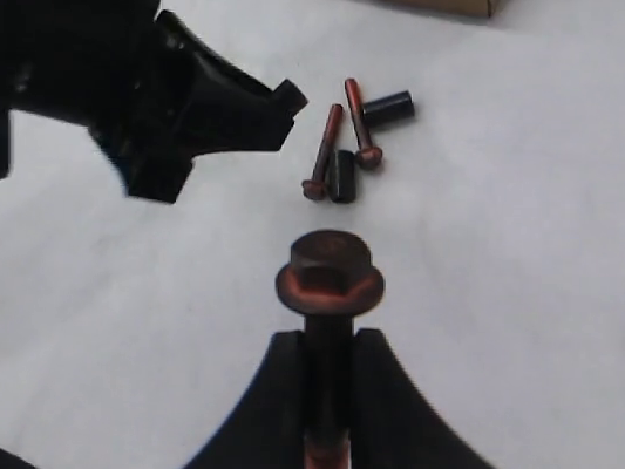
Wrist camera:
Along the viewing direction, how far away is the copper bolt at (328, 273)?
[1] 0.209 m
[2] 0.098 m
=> 2
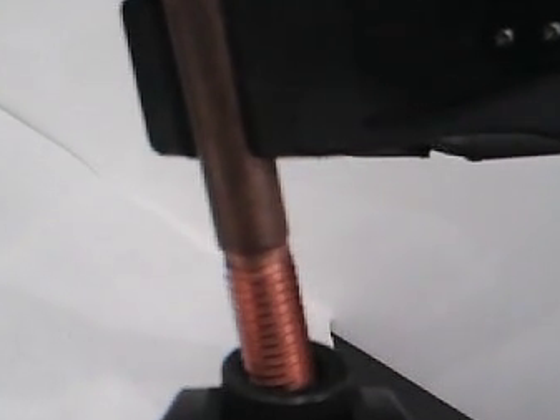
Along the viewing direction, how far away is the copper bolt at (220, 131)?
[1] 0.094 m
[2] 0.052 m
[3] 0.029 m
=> 1
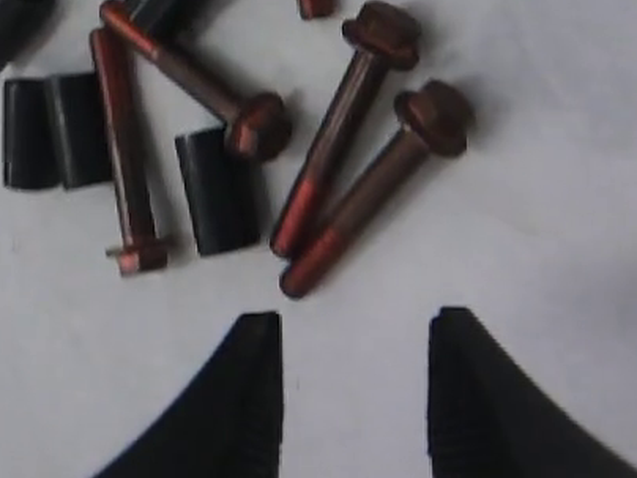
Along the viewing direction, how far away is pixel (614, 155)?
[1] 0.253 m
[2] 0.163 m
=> 2
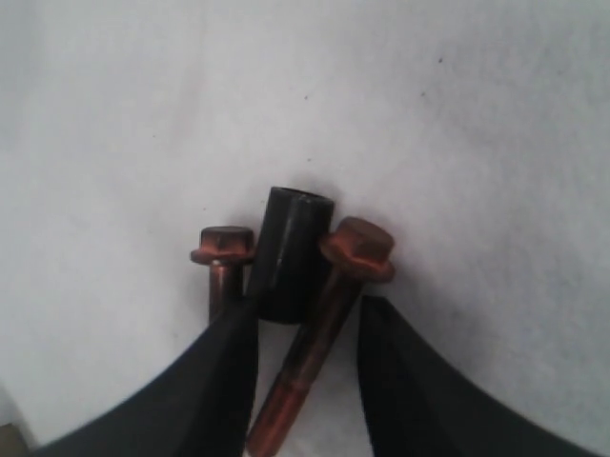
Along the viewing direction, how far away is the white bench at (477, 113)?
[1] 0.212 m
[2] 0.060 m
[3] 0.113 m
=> 3
